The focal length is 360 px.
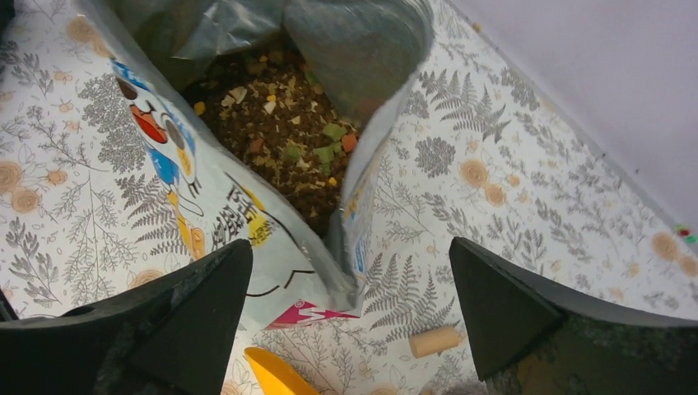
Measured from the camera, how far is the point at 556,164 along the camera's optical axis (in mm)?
514

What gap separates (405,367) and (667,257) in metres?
0.408

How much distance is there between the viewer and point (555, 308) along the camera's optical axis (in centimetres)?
7.6

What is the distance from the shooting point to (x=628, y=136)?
0.507m

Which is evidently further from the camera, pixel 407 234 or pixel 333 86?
pixel 407 234

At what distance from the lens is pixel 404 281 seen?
1.421ft

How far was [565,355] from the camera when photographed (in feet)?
0.227

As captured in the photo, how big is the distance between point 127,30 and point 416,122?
362 mm

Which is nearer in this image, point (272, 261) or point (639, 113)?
point (272, 261)

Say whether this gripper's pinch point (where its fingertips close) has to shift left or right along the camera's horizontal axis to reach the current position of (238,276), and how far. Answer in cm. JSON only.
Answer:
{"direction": "left", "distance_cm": 4.2}

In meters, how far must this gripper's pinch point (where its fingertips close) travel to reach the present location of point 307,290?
0.068

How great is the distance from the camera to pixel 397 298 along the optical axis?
0.425 metres

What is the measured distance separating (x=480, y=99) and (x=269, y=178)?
0.363m

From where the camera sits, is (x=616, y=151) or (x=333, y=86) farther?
(x=616, y=151)

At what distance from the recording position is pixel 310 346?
0.396 metres

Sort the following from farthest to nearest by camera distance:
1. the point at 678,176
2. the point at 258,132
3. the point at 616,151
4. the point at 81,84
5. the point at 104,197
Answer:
the point at 616,151 > the point at 678,176 > the point at 81,84 > the point at 104,197 > the point at 258,132

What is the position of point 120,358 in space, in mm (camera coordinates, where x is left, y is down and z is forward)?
(44, 30, 67)

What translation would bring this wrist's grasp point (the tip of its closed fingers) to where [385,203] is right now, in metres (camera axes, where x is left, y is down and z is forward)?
(-0.044, -0.016, 0.311)

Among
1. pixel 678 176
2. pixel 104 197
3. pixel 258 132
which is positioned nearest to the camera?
pixel 258 132

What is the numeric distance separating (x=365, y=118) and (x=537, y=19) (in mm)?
375

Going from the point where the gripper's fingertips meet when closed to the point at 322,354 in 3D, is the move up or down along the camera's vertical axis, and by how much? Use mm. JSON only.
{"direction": "down", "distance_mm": 152}

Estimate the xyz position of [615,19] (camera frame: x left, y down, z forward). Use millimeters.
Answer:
(-322, -224, 432)

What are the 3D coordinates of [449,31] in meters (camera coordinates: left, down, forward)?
(-0.153, -0.269, 0.561)

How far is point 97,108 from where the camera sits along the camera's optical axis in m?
0.444

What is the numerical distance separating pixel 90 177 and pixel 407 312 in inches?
16.09

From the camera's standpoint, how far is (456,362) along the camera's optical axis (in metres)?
0.413

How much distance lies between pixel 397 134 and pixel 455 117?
0.094 metres
